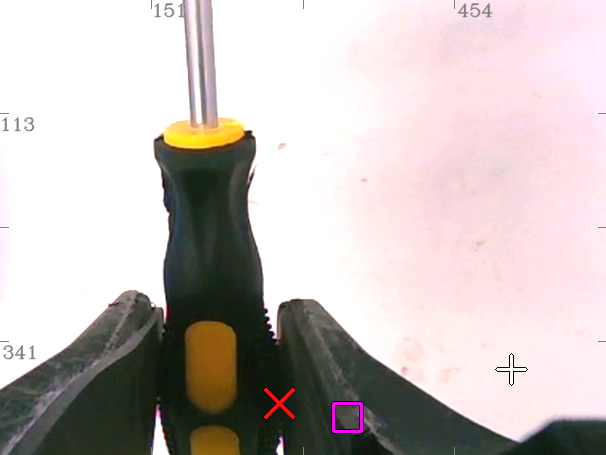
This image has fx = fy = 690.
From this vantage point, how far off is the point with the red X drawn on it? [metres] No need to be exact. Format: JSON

{"answer_m": 0.13}

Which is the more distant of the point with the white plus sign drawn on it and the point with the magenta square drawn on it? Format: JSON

{"answer": "point with the white plus sign drawn on it"}

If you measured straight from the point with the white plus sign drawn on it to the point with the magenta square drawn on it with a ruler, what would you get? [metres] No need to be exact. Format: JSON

{"answer_m": 0.30}

